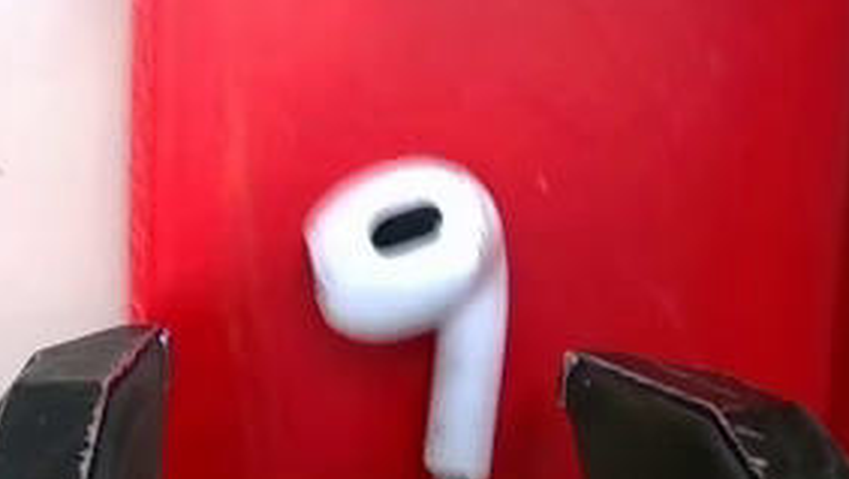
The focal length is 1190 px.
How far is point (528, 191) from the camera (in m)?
0.121
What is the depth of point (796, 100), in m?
0.123
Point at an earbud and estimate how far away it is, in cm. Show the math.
Location: (404, 236)
Endpoints: (356, 340), (506, 311)
Size in the image = sqrt((506 - 356)**2 + (340 - 311)**2) = 153 px
Actual size ~ 1.5 cm
Depth = focal length * actual size / size in the image = 1190 * 1.5 / 153 = 11.7 cm
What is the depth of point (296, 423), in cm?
12.2
